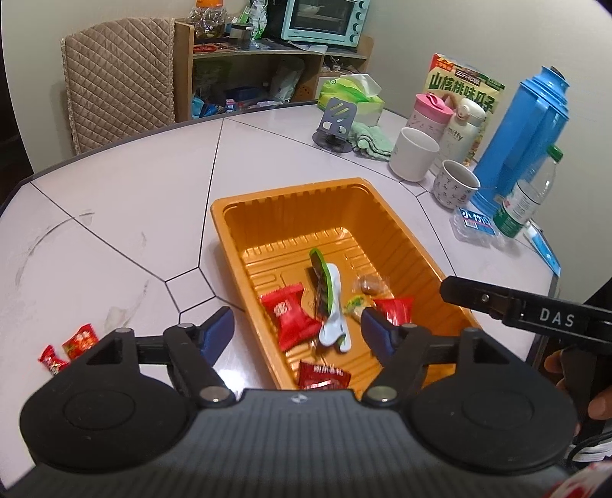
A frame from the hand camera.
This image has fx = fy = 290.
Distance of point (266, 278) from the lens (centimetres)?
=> 32.6 cm
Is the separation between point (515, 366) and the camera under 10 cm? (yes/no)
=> yes
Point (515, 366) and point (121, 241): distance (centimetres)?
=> 39.4 cm
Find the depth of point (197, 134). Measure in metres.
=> 0.508 m
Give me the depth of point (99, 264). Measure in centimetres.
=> 29.2 cm
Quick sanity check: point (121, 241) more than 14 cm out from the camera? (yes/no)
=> yes
